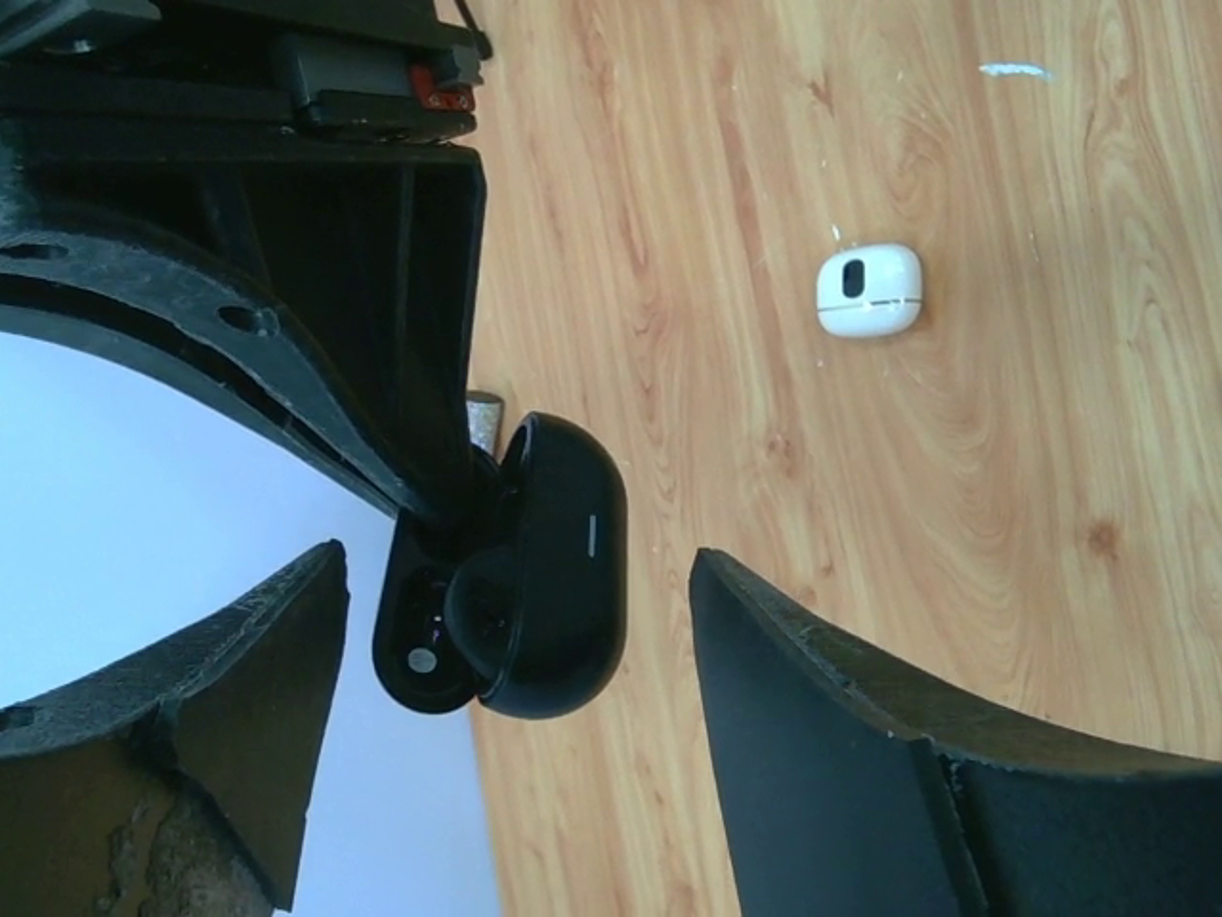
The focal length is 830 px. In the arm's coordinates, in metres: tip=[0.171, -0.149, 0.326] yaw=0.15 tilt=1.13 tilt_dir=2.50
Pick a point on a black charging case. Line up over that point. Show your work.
Black charging case: at (543, 574)
Going straight down, the gripper lands at: (566, 553)
Error right in the picture ~ -0.002 m
Error up in the picture ~ -0.004 m
Picture right, in the arm's axes = (cos(yaw), sin(yaw)) = (cos(0.15), sin(0.15)) = (0.989, 0.149)
Picture up, in the arm's axes = (-sin(yaw), cos(yaw)) = (-0.149, 0.989)
Move = error right * picture right + error up * picture up = -0.002 * (0.989, 0.149) + (-0.004) * (-0.149, 0.989) = (-0.001, -0.004) m
Goal = tip + move = (0.171, -0.149) + (-0.001, -0.004) = (0.170, -0.153) m
Distance to move = sqrt((-0.001)**2 + (-0.004)**2) = 0.004 m
Lined up already (within 0.02 m)? 0.004 < 0.02, so yes
